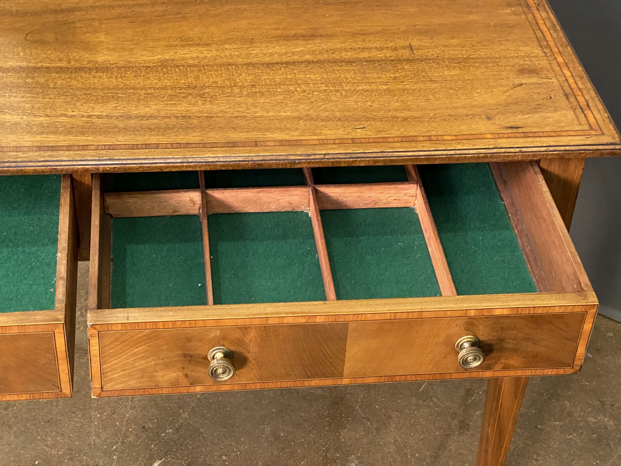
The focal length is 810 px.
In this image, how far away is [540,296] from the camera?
0.92 meters

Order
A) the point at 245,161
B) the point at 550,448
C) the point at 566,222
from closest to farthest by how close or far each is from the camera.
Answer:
the point at 245,161, the point at 566,222, the point at 550,448

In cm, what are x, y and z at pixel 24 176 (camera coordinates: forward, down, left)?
(117, -8, 41)

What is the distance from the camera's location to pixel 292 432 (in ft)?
4.78

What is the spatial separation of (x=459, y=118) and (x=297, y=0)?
37cm

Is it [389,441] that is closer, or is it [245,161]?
[245,161]

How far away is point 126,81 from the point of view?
1.05 m

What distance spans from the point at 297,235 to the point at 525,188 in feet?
1.05

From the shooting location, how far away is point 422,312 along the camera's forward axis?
2.96 ft

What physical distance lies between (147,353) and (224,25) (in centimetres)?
51

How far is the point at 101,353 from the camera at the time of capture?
2.95ft

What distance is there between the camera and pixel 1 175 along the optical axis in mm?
1083

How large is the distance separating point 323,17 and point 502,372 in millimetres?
572

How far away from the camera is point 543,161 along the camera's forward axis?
1.07m

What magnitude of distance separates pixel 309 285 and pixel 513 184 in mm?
333

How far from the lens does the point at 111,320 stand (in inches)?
34.3

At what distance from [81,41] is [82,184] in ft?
0.68

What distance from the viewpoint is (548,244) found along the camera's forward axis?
1035mm

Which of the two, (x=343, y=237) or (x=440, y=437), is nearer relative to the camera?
(x=343, y=237)

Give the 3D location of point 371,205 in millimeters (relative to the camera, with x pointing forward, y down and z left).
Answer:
(1174, -40, -88)

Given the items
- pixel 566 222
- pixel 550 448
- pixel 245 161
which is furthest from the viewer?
pixel 550 448

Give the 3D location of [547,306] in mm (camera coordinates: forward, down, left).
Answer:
(908, 82, -265)

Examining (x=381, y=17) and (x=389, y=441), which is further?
(x=389, y=441)
